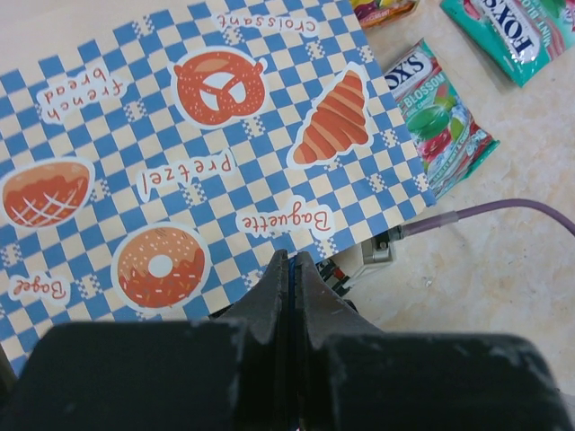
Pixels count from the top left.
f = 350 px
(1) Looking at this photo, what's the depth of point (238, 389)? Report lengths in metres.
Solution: 0.036 m
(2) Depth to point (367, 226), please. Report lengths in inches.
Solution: 8.0 in
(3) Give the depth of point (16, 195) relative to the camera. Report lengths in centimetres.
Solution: 21.4 cm
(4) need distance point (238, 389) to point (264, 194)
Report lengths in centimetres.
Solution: 16.7 cm
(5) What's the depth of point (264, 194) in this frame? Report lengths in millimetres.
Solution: 201 mm
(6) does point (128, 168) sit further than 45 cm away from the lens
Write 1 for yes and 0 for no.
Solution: 0
